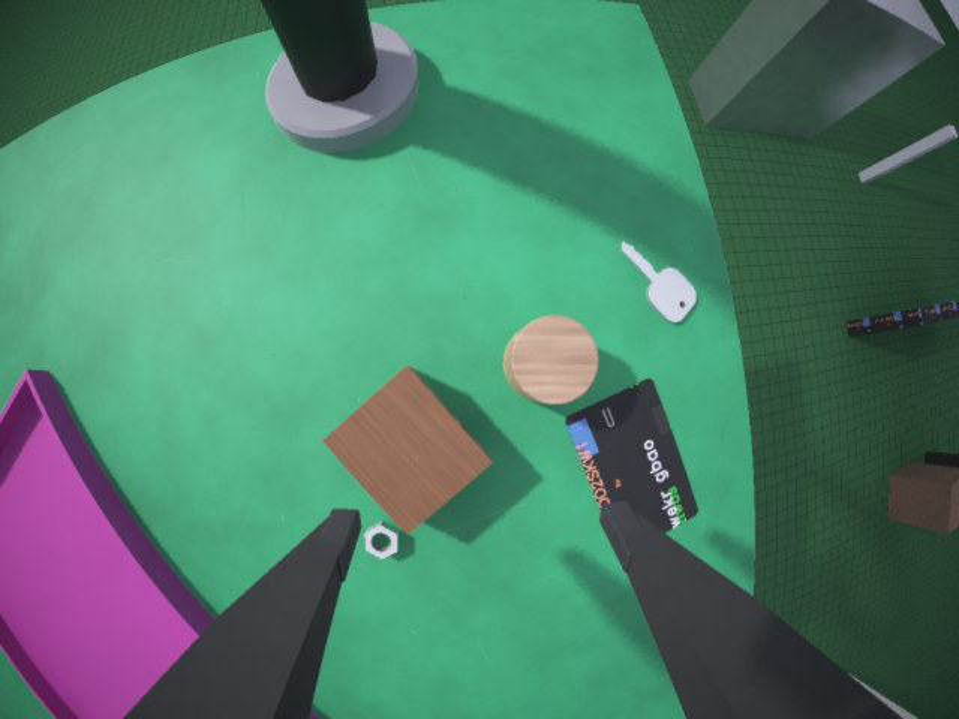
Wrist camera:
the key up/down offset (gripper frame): up: 6.1 cm
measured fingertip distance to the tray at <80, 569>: 29.1 cm
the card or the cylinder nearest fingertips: the cylinder
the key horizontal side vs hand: right
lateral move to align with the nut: left: 4.9 cm
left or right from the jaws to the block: left
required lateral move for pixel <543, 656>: right
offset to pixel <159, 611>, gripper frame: left: 19.6 cm / down: 12.1 cm / forward: 5.3 cm
